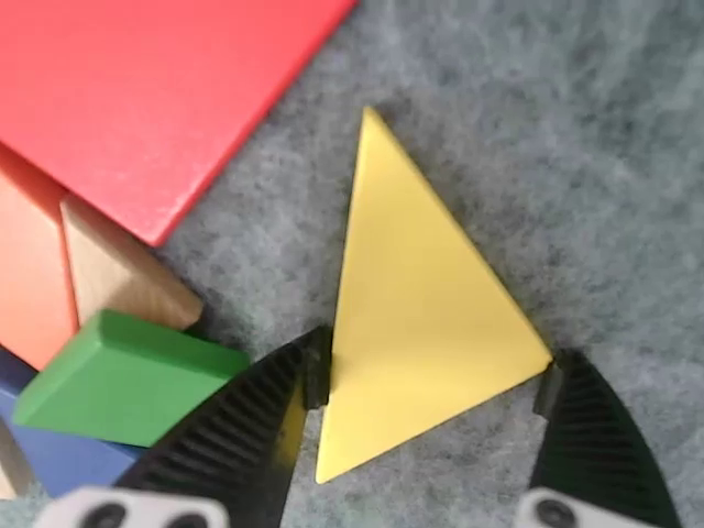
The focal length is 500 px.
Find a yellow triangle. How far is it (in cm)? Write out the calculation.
Location: (433, 338)
Opposite edges: (339, 294), (526, 318)
Apparent size = √((526 - 339)² + (318 - 294)²) = 189 px
Actual size ≈ 4.0 cm
Distance from the camera = focal length × actual size / apparent size = 500 × 4.0 / 189 = 10.6 cm
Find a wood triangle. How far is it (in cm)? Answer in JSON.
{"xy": [118, 277], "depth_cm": 10.6}
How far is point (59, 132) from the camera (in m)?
0.09
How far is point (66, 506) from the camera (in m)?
0.07
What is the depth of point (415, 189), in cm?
9.4
